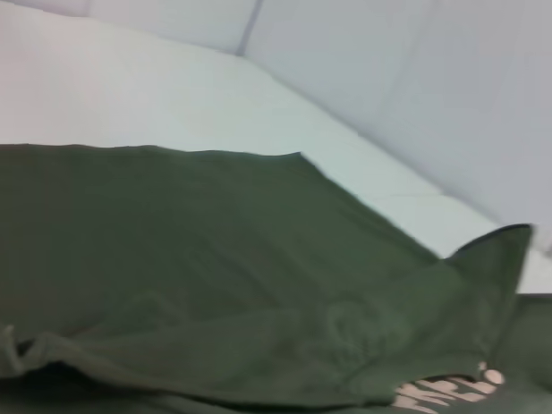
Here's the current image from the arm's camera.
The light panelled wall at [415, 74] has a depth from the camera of 0.973 metres.
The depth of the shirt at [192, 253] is 0.421 metres.
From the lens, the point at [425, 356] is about 0.422 metres away.
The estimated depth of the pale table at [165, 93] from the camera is 0.755 metres.
